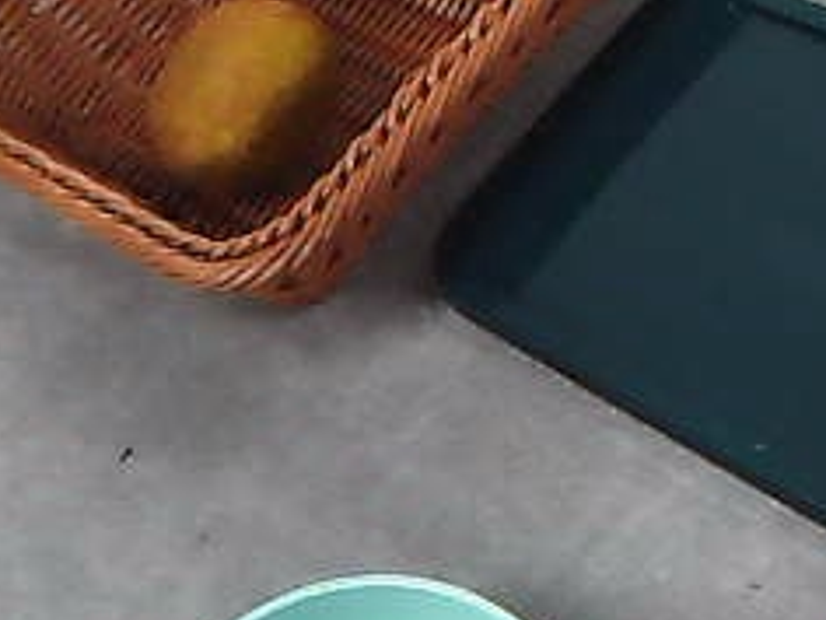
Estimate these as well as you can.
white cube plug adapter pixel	Not in frame.
